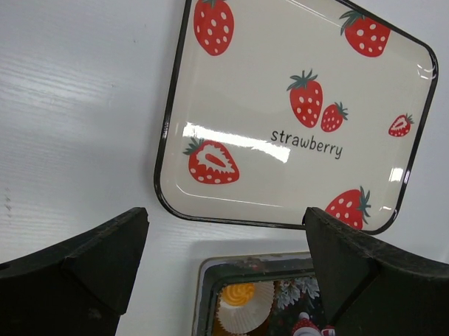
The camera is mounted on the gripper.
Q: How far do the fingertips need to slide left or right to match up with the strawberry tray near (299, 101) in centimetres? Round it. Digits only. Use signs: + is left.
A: -8
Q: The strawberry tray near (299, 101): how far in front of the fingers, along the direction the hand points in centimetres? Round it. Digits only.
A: 20
